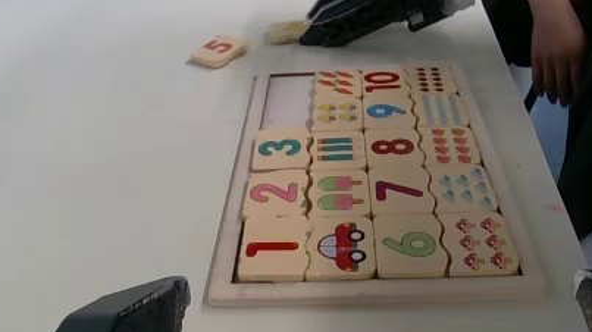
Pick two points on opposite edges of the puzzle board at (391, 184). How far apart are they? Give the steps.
True span ≈ 13.5 cm
Edge pixels: (229, 189), (507, 181)
Span in the image = sqrt((507 - 229)^2 + (189 - 181)^2) = 278 px
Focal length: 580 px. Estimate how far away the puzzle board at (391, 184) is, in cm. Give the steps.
Depth = focal length * true span / span in the image = 580 * 13.5 / 278 = 28.2 cm
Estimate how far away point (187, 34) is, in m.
0.436
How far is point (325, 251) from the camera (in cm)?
24.4
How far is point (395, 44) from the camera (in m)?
0.407
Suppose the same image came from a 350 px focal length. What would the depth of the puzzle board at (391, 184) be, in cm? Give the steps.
Depth = focal length * true span / span in the image = 350 * 13.5 / 278 = 17.0 cm
